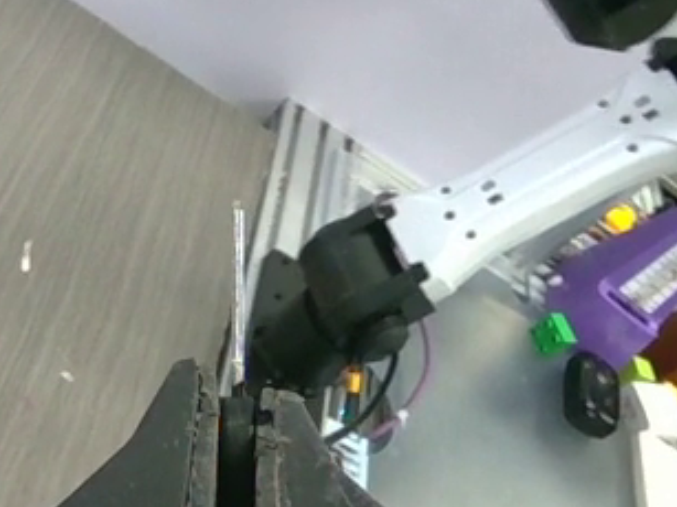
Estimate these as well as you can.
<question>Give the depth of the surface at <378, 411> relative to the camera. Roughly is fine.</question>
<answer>75 centimeters</answer>
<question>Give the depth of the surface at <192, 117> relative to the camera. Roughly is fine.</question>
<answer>83 centimeters</answer>
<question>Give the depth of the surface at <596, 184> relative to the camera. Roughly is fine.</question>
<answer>60 centimeters</answer>
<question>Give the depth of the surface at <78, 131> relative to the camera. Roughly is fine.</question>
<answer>73 centimeters</answer>
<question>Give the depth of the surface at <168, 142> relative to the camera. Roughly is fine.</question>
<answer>78 centimeters</answer>
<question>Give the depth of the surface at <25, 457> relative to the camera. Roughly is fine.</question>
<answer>54 centimeters</answer>
